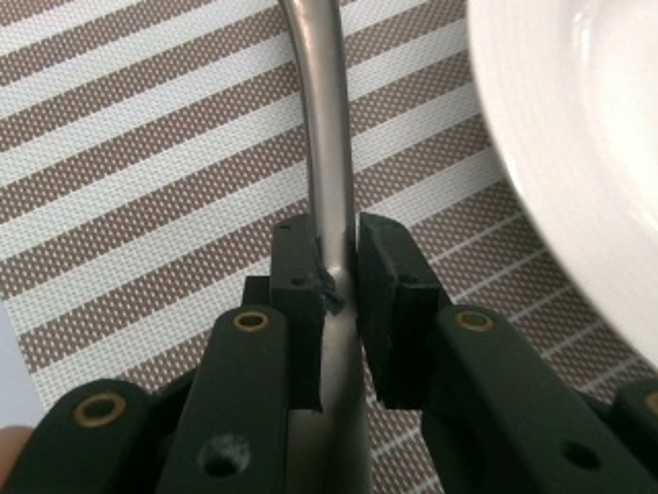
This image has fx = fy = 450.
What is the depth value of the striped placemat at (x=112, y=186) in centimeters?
13.3
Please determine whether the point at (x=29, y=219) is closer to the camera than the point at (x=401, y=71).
Yes
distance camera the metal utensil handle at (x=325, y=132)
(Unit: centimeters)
11.4
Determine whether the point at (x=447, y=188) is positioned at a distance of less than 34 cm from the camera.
Yes
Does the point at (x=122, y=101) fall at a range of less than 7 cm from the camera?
No
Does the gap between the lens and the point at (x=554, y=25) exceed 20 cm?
No
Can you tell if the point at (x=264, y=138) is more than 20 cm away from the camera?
No
